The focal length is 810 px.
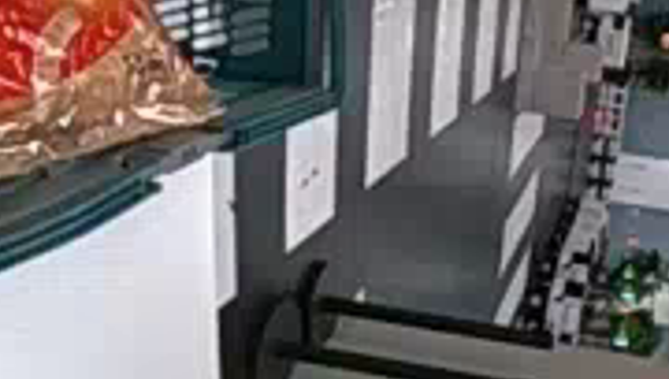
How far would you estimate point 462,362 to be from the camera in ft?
10.271

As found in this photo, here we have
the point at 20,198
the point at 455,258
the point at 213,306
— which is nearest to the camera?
the point at 20,198

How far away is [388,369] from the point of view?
8.387ft

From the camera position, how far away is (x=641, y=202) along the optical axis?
511.57 inches

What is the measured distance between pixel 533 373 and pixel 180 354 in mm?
2495

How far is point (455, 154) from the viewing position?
190.46 inches

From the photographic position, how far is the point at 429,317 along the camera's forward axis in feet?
9.574

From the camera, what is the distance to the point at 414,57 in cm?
373.0

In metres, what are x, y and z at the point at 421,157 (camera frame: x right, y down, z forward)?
(0.459, -0.162, 4.136)

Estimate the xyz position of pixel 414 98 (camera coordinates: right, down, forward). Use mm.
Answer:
(389, -431, 3828)

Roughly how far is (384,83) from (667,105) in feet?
34.604

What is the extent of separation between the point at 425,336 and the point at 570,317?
6549mm

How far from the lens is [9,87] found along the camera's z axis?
29.8cm

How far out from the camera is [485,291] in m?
6.557

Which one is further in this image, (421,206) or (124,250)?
(421,206)

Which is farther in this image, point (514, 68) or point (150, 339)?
point (514, 68)

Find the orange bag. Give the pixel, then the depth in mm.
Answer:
(35, 39), 311 mm

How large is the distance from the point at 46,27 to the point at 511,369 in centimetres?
295.3
